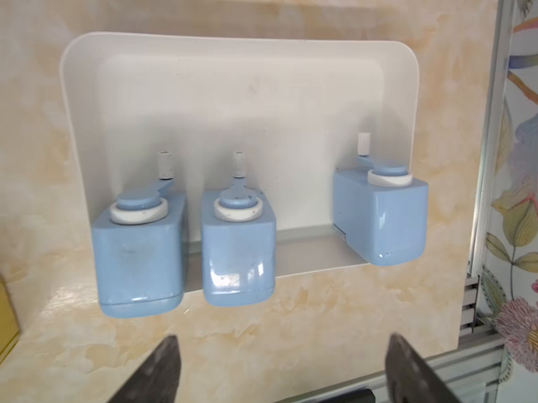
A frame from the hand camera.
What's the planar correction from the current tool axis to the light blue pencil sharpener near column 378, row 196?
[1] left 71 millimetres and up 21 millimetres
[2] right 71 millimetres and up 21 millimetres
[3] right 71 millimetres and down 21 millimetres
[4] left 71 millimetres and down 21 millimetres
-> [3] right 71 millimetres and down 21 millimetres
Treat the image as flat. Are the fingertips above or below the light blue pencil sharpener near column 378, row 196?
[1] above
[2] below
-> [2] below
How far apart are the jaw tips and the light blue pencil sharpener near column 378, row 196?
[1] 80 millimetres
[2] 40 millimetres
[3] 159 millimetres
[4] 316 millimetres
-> [3] 159 millimetres
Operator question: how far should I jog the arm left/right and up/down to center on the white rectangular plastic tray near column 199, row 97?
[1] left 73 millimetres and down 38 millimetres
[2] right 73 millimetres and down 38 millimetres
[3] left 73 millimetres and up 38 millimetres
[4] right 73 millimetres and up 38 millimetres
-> [3] left 73 millimetres and up 38 millimetres
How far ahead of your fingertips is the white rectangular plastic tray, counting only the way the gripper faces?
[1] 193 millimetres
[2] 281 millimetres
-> [1] 193 millimetres
